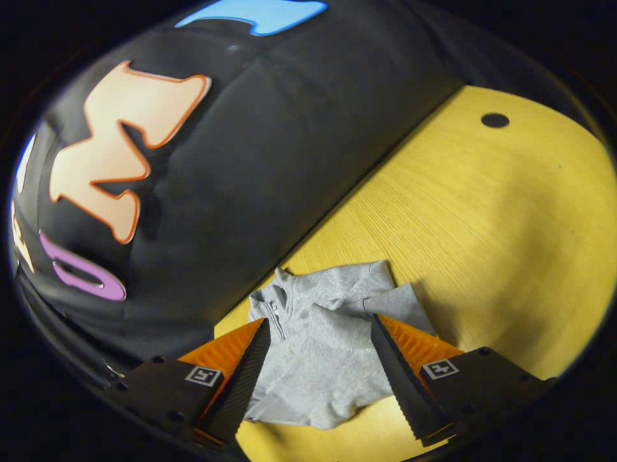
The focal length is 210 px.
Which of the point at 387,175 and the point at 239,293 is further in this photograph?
the point at 239,293

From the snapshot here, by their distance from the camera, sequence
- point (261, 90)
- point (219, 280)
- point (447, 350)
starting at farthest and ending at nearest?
1. point (219, 280)
2. point (261, 90)
3. point (447, 350)

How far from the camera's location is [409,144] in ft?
1.065

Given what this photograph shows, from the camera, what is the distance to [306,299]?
30.6cm

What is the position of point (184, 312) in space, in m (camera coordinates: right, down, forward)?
(-0.369, 0.269, 0.483)

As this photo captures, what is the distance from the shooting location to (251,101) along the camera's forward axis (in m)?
0.260

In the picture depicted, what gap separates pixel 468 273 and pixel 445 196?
12.4cm

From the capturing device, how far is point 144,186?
29.4 cm

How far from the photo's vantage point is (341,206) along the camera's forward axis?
0.399 m

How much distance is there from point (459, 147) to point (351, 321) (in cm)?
32.7

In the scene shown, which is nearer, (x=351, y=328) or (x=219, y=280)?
(x=351, y=328)

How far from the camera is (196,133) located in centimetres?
27.2

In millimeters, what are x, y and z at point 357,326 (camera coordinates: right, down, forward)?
(51, 116, 196)

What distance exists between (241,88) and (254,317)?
0.497 meters

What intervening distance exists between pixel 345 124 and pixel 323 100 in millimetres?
62

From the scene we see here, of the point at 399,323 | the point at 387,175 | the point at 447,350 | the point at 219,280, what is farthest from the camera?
the point at 219,280

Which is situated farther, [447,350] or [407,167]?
[407,167]

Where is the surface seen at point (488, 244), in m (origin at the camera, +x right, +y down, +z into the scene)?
(0.197, 0.016, 0.163)

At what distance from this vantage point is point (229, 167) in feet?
1.053

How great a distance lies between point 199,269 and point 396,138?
530mm

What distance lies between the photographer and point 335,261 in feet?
1.124

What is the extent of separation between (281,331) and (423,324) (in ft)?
0.859

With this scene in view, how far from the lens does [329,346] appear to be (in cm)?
21.4
